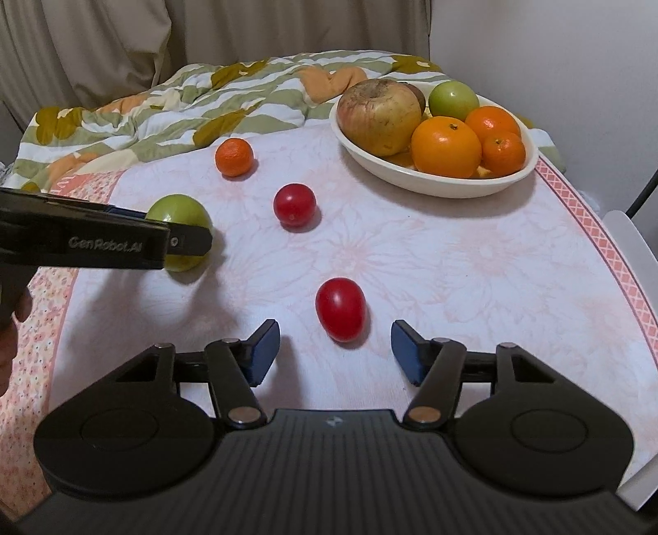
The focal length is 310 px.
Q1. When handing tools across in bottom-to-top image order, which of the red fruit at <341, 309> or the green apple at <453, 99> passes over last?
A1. the green apple

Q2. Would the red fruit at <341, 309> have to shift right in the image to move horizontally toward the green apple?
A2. yes

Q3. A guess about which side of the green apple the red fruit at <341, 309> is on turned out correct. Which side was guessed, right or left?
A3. left

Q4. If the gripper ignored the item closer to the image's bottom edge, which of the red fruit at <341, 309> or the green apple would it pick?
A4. the green apple

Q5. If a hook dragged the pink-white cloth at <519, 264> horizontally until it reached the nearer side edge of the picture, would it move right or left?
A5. right

